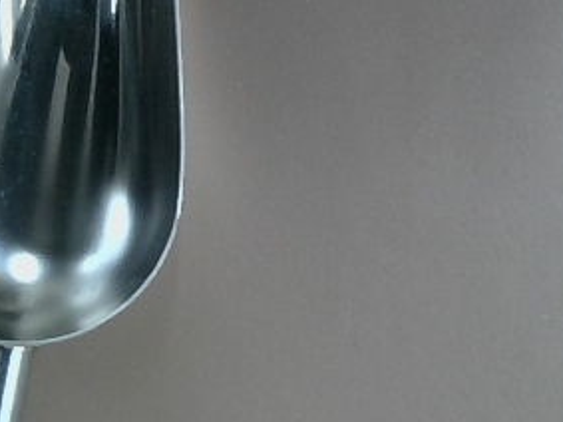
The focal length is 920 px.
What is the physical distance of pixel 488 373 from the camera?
12.73 inches

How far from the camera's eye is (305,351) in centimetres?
32.1

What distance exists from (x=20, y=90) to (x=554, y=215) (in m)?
0.187

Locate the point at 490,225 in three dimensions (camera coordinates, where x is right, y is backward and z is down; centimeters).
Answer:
(7.1, -32.3, 0.5)

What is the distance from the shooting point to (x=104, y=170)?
313mm

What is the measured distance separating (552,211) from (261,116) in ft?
0.344

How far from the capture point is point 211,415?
32.0 centimetres

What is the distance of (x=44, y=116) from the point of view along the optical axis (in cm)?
31.1

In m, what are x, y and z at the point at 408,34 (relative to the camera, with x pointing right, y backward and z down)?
(0.043, -0.320, -0.060)

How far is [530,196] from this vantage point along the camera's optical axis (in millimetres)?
323

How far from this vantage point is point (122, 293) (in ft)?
0.993

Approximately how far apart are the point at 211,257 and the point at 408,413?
0.088 meters

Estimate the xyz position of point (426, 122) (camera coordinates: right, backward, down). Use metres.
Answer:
(0.049, -0.321, -0.030)

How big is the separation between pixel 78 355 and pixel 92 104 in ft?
0.287

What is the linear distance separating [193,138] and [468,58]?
0.319 feet

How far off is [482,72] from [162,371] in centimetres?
15.1

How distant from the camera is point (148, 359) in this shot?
1.044ft

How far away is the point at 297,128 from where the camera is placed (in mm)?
319
